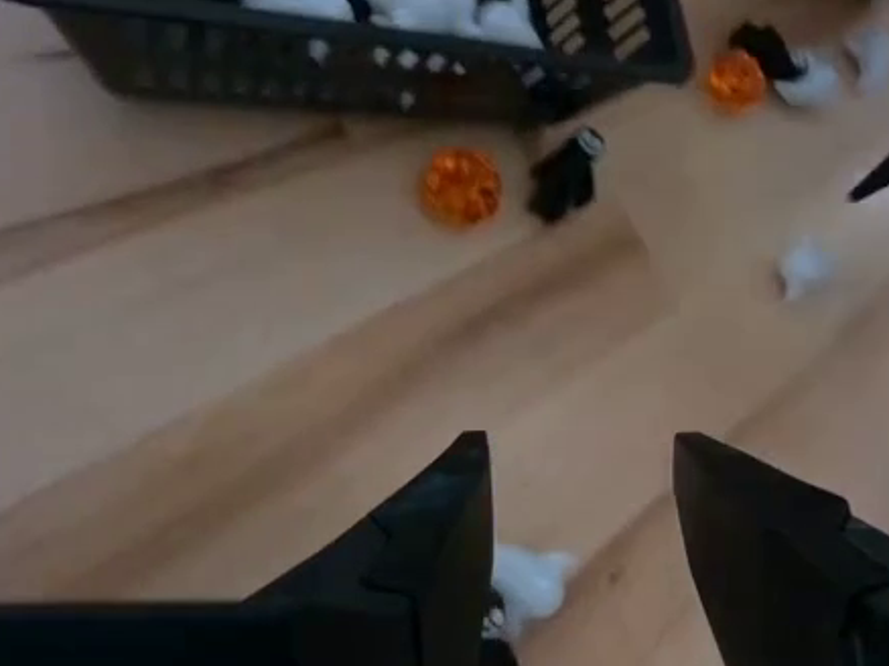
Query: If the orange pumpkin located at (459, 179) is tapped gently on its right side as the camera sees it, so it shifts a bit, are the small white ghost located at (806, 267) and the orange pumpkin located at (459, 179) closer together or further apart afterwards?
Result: further apart
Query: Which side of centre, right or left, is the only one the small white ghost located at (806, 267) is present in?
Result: right
